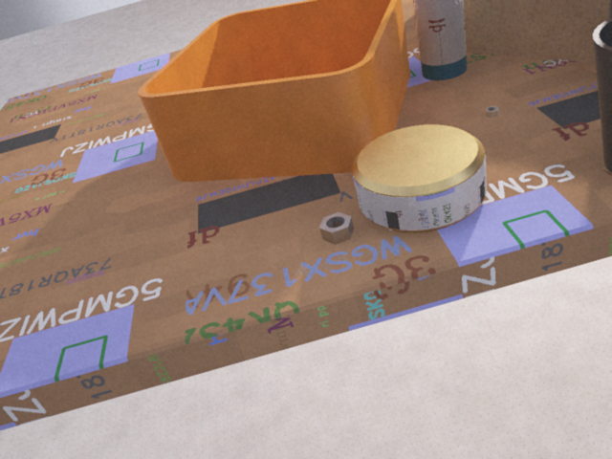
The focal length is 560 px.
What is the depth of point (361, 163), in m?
0.370
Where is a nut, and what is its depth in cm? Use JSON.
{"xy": [337, 228], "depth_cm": 36.1}
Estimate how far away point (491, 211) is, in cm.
35.5
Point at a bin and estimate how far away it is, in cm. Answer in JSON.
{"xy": [281, 109], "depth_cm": 41.3}
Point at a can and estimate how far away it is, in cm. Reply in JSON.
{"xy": [421, 178], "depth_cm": 33.9}
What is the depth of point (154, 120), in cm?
45.4
